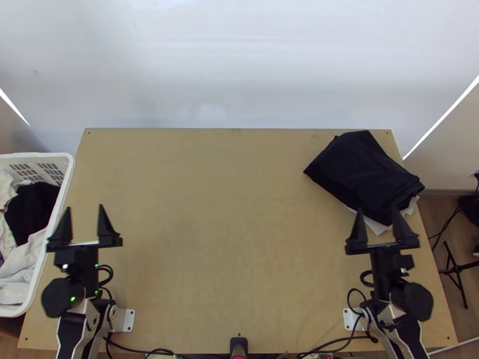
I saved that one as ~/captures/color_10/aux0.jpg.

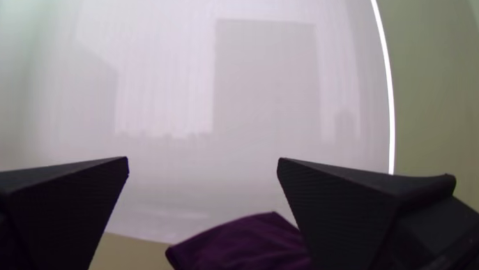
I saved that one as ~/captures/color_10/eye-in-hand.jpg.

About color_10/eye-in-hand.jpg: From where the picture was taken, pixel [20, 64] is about 0.649 m away.
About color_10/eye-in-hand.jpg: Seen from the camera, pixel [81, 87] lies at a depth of 0.664 m.
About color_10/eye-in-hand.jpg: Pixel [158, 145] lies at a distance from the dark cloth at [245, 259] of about 0.473 m.
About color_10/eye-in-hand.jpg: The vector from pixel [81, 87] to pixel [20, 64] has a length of 0.391 m.
